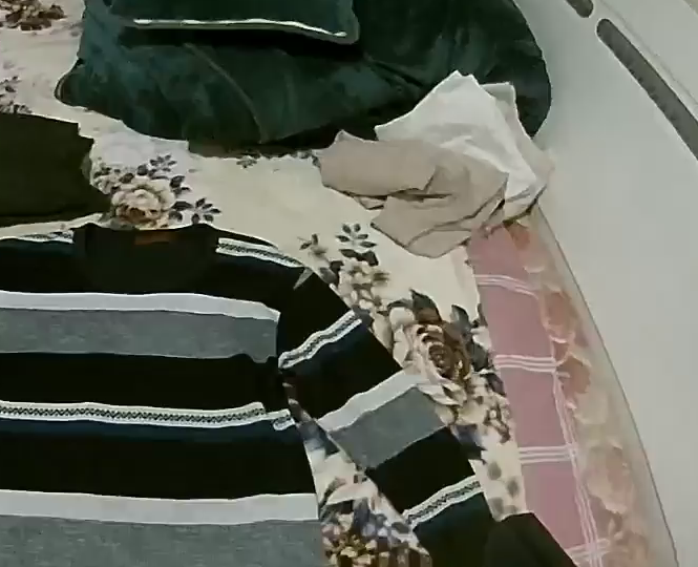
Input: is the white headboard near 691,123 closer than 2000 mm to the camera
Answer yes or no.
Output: yes
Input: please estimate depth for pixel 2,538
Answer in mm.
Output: That's 566 mm.
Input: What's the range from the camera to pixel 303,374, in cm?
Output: 79.2 cm.
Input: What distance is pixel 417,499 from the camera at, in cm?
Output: 71.8 cm from the camera.
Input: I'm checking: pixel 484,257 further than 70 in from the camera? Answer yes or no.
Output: no
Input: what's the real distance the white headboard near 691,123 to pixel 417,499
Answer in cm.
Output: They're about 69.2 cm apart.
